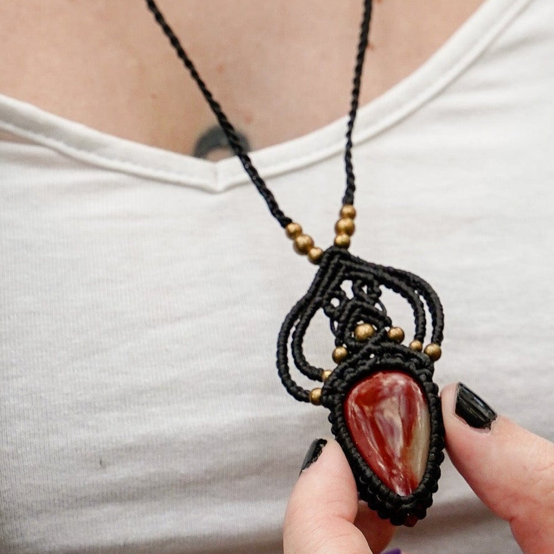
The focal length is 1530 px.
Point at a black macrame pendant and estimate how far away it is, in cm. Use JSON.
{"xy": [375, 381], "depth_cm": 34.2}
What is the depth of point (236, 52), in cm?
39.5
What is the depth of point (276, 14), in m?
0.400
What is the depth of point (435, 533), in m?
0.385
